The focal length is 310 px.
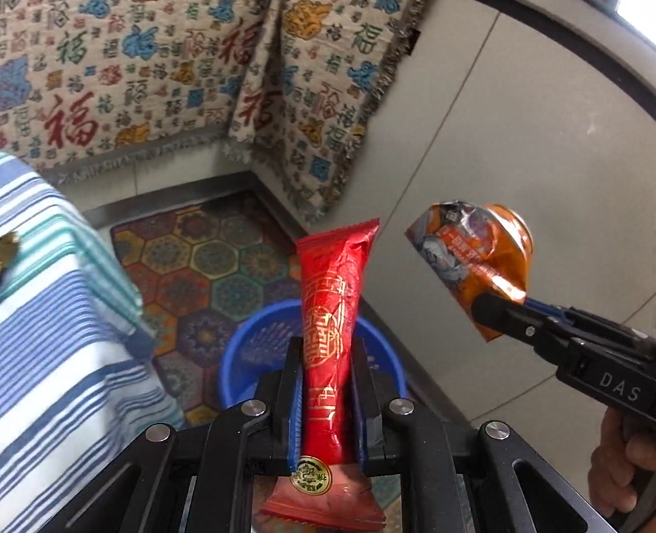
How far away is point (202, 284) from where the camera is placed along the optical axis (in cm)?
69.1

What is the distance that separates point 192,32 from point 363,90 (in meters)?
0.35

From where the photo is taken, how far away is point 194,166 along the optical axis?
732 millimetres

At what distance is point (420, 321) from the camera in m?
0.60

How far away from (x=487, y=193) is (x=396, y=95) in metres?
0.22

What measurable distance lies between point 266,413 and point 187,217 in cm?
83.7

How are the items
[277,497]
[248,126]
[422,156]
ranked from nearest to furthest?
[277,497] < [422,156] < [248,126]

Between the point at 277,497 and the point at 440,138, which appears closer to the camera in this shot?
the point at 277,497

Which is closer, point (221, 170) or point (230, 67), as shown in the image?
point (230, 67)

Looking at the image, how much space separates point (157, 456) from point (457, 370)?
24.10 inches

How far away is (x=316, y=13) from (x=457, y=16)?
255 mm

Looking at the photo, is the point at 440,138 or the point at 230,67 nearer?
the point at 440,138

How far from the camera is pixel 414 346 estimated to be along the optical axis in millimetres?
633

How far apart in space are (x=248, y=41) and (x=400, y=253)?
1.806 feet

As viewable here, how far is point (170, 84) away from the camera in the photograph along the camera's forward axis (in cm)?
49.7

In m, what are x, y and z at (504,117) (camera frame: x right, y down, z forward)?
(0.249, -0.208, 0.357)

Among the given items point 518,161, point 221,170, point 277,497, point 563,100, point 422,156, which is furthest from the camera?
point 221,170

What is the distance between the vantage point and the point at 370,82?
1.511ft

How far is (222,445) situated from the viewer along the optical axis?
0.06 metres

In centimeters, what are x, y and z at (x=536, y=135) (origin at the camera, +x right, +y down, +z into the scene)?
(28.3, -17.8, 33.3)

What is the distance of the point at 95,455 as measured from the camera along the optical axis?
9.7 cm

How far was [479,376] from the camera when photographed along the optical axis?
528 millimetres

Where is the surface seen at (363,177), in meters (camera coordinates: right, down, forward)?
(0.068, -0.171, 0.590)
